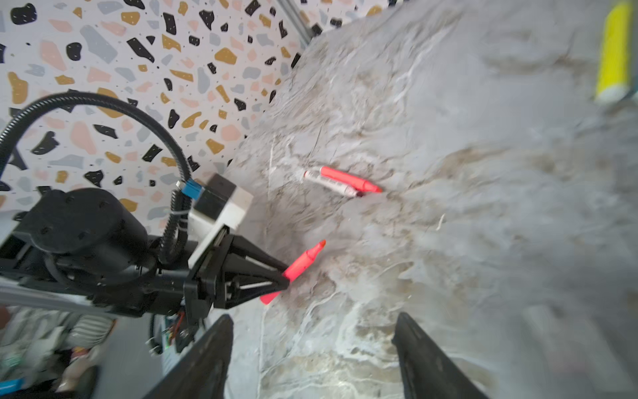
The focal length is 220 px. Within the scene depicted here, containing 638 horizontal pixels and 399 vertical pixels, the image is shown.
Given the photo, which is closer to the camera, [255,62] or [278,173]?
[278,173]

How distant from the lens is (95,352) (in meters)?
0.654

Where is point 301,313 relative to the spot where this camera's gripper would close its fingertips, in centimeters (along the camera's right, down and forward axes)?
(-1.5, 8.7, 18.9)

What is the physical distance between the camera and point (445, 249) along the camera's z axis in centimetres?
21.4

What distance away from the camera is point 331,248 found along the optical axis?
0.980ft

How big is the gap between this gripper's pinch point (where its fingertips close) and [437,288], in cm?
16.0

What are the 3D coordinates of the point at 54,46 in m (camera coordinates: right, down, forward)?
(-0.573, -0.311, 0.493)

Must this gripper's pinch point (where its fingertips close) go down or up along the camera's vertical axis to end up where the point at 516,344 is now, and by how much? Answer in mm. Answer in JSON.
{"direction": "down", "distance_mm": 47}

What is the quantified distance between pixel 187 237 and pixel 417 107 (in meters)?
0.335

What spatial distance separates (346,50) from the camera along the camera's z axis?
0.544m

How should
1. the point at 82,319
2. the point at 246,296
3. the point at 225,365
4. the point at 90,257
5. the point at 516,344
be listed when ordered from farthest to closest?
the point at 82,319 > the point at 246,296 > the point at 90,257 > the point at 516,344 > the point at 225,365

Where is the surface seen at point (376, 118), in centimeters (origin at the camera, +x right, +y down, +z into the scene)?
(10.1, -11.9, 36.2)

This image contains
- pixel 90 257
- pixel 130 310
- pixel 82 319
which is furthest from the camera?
pixel 82 319

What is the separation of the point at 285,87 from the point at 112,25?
426 millimetres

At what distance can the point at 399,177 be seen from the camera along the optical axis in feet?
0.931

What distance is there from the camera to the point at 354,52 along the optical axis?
51.1 centimetres

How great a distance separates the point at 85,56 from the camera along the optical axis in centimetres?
52.2

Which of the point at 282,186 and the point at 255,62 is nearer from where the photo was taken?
the point at 282,186

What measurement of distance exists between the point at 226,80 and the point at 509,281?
2.547 ft

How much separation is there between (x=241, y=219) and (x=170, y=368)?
1.215 feet

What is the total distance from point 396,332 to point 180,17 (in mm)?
807

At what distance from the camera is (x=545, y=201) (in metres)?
0.185

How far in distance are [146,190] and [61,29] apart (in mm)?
369

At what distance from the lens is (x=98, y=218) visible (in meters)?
0.185

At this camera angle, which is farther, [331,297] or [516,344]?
[331,297]

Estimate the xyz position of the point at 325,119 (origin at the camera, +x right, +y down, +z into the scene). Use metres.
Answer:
(0.022, -0.150, 0.459)

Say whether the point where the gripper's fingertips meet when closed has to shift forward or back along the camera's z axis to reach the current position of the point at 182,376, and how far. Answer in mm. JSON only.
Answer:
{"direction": "back", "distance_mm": 31}
